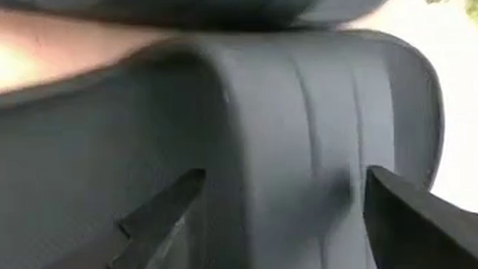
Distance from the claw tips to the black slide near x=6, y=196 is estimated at 2.4 inches.
